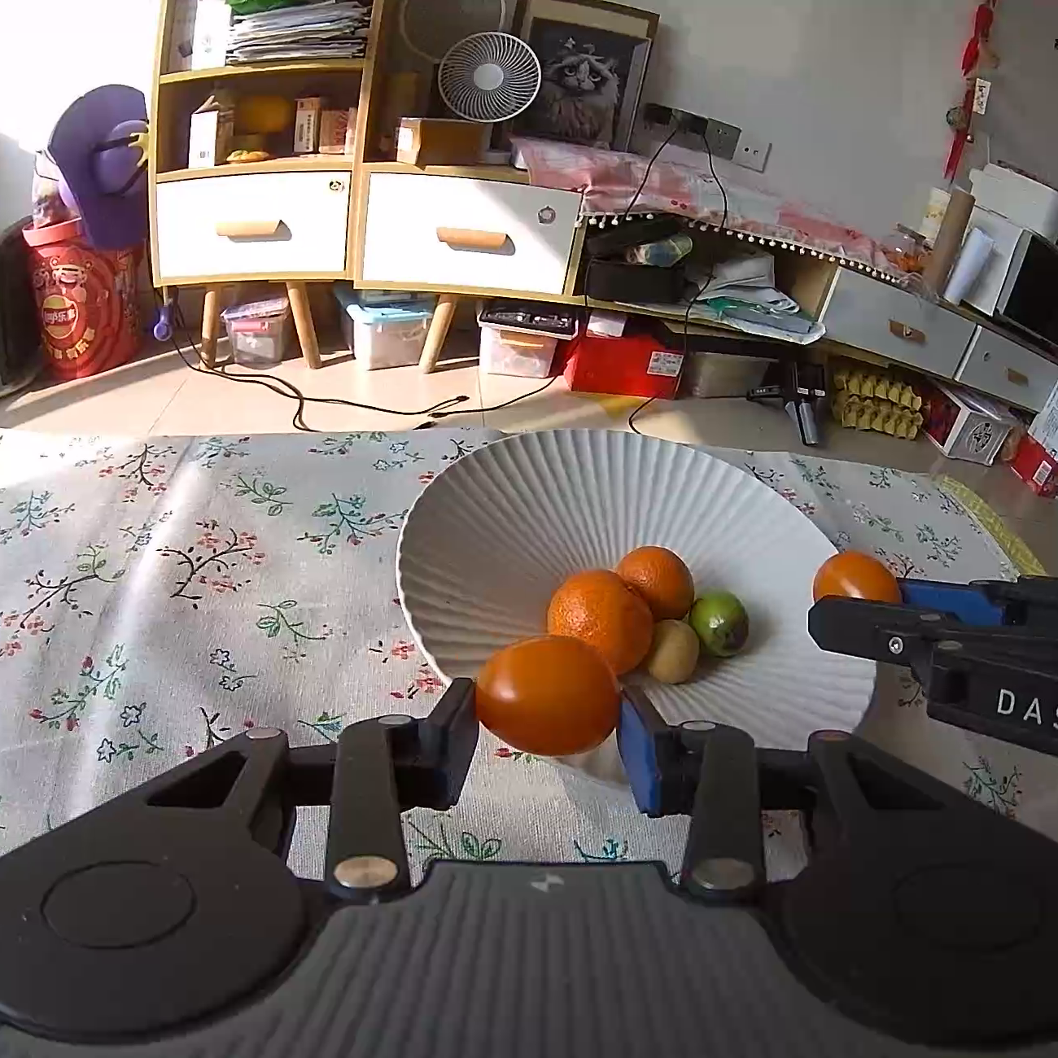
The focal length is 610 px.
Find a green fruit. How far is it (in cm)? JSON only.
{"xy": [719, 622], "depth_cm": 24.2}
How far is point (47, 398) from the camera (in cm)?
86.9
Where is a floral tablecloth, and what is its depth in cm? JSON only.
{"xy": [116, 585], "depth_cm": 23.0}
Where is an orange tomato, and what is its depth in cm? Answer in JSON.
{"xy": [548, 691], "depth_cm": 13.5}
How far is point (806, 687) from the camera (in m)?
0.228
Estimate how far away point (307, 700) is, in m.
0.216
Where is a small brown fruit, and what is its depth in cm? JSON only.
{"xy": [673, 652], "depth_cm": 23.6}
